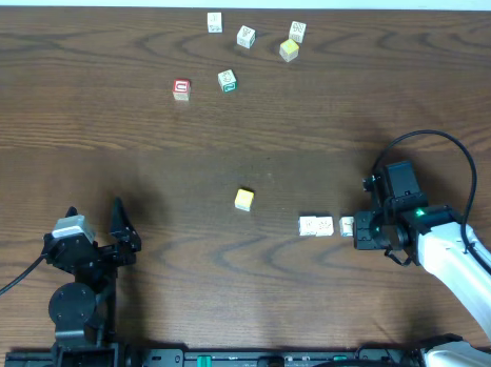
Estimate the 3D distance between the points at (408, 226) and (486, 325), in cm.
15.8
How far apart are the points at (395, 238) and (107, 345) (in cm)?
40.9
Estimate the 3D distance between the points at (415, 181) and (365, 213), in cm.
13.5
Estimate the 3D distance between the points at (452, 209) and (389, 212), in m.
0.136
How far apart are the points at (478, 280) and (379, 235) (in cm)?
24.7
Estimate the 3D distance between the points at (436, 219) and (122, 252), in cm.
43.1
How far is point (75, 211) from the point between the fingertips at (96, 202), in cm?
3.8
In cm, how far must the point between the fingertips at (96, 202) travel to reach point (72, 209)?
3.8
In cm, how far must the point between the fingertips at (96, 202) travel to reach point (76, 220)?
4.3
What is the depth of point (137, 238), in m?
0.738
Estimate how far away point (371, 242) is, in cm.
79.6
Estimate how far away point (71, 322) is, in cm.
57.9
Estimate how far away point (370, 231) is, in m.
0.793
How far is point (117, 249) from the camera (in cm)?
67.9
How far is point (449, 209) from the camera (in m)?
0.627
